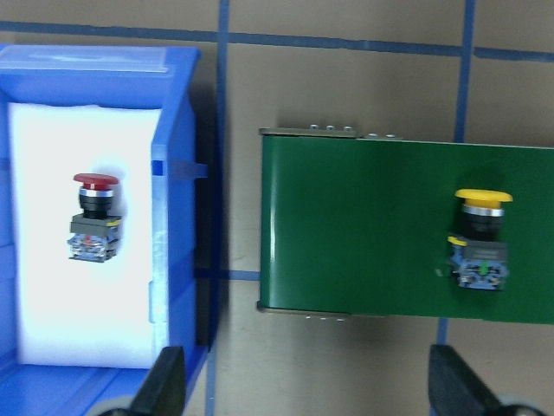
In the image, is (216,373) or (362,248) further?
(216,373)

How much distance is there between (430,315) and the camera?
0.349m

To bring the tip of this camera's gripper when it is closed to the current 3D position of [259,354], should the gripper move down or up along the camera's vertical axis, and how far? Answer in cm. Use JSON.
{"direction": "down", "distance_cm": 9.7}

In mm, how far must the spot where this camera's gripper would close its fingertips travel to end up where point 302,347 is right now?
281

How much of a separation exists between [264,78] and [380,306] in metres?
0.244

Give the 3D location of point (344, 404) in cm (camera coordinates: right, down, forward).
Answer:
(7.1, 20.9, 43.1)

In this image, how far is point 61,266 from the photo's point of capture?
39.3cm

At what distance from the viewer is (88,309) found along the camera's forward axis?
0.395 m

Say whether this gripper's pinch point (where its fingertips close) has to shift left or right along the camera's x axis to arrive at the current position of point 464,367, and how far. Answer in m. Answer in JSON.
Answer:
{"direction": "right", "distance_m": 0.046}

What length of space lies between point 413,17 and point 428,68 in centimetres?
5.2

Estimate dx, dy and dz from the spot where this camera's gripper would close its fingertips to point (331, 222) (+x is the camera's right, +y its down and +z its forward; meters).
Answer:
(0.033, -0.047, 0.185)

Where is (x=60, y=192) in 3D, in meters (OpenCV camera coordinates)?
(-0.213, -0.016, 0.390)

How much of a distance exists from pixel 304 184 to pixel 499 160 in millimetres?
166

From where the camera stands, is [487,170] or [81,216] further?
[81,216]

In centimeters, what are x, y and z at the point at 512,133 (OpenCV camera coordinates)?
(23.2, -7.7, 40.0)

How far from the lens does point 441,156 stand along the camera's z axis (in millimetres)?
339

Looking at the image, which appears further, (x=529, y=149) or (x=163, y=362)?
(x=529, y=149)

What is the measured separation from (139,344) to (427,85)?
1.256 feet

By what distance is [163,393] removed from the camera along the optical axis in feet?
0.387

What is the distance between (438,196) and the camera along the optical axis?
342 millimetres

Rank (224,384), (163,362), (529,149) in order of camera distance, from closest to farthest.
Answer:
(163,362), (529,149), (224,384)

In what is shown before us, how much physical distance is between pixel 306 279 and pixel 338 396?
16.6cm

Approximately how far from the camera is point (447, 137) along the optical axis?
15.83 inches

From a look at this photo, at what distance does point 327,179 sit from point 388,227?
0.218 ft

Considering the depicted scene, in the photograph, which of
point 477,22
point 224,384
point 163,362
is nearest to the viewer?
point 163,362

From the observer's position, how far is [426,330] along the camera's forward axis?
0.422 meters

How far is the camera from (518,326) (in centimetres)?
41.9
